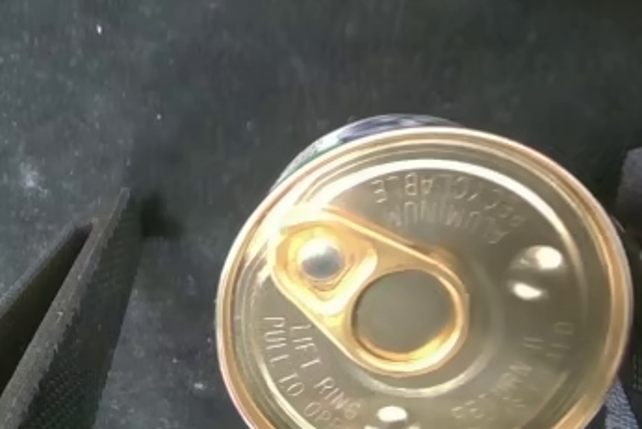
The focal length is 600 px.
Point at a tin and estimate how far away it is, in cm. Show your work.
Position in the image: (423, 296)
Edges: (232, 251), (612, 378)
Span in the image = √((612 − 232)² + (378 − 251)²) = 401 px
True span ≈ 6.4 cm
Distance = focal length × true span ÷ span in the image = 600 × 6.4 ÷ 401 = 9.6 cm
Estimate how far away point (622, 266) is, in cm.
9.3
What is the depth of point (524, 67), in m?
0.115
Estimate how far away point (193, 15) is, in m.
0.113
